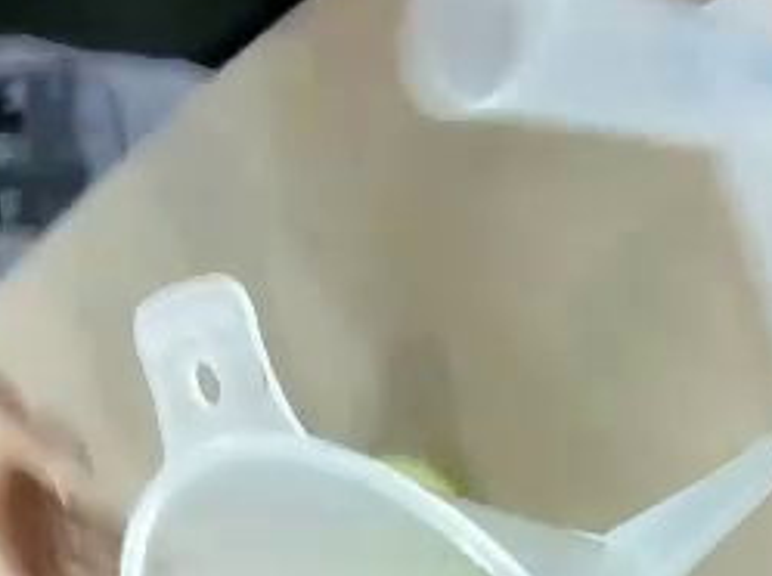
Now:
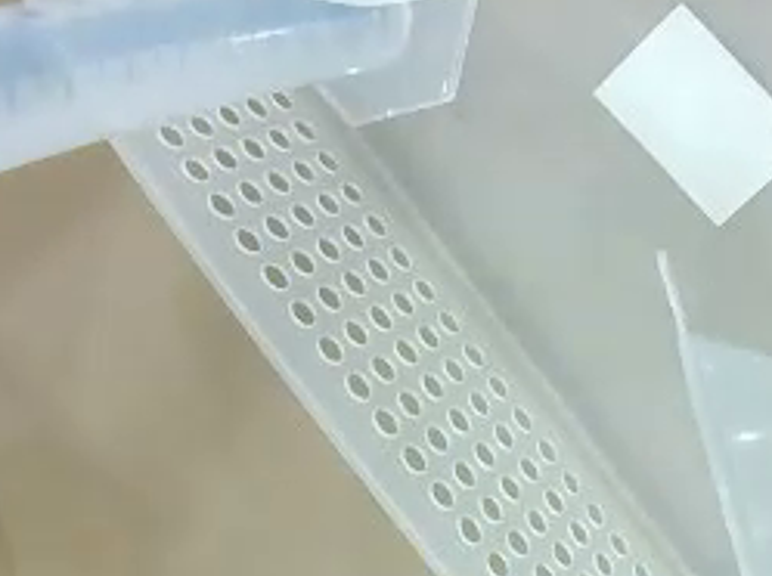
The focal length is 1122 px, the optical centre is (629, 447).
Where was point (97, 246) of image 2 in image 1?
[600, 243]
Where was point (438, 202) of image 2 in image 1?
out of view
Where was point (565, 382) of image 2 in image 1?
out of view
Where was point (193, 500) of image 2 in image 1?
[599, 475]
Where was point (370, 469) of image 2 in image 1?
out of view
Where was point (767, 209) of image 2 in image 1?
out of view
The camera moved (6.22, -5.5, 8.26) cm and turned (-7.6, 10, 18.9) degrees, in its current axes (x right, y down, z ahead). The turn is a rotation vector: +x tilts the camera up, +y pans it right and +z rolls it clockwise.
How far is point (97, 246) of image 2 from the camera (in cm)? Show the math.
Match in image 1: (600, 243)
Lens distortion: too large to triangulate
Depth ≈ 37.7 cm
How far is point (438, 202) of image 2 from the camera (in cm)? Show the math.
Match in image 1: out of view, so can't triangulate
Depth ≈ 32.9 cm
